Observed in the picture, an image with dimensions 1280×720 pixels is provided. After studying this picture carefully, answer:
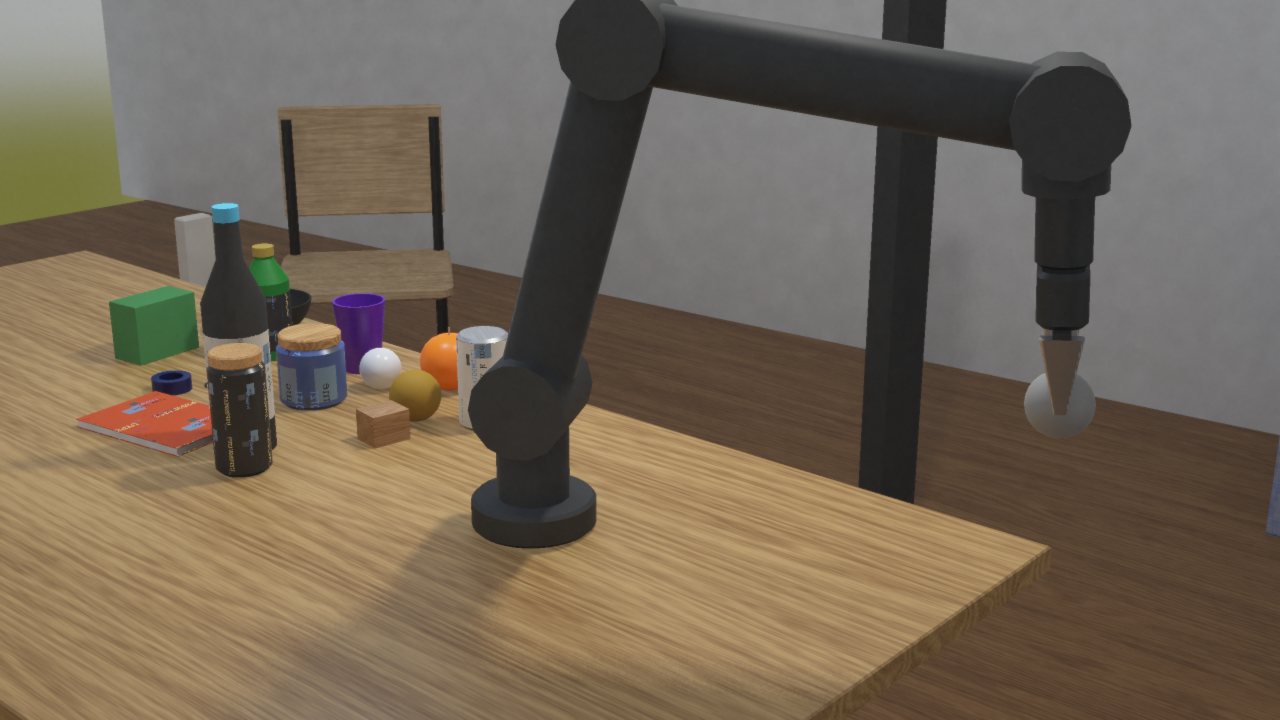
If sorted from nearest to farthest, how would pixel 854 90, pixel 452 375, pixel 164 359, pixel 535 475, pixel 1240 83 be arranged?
pixel 854 90 < pixel 535 475 < pixel 452 375 < pixel 164 359 < pixel 1240 83

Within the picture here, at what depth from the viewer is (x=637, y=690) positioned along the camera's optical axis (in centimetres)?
128.5

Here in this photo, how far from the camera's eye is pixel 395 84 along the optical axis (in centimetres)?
566.5

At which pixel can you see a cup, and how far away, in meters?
(359,325), 2.061 meters

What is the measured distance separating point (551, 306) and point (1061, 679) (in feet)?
5.53

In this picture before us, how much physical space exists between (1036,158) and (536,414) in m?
0.55

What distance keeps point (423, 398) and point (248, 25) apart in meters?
4.64

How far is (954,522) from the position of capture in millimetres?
1619

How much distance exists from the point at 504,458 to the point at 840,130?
3.20 m

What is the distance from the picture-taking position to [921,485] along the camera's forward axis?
3654 mm

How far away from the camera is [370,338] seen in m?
2.08

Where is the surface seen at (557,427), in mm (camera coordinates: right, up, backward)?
(-84, -69, -1511)

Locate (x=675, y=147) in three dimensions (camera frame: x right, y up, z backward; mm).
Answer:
(118, 709, -4951)

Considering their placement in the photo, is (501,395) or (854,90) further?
(501,395)

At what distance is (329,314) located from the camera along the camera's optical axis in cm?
505.3

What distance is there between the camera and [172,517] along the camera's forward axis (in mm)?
1626

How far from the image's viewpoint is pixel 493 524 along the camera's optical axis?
155.4cm

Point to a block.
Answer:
[383,424]

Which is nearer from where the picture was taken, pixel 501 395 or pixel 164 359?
pixel 501 395
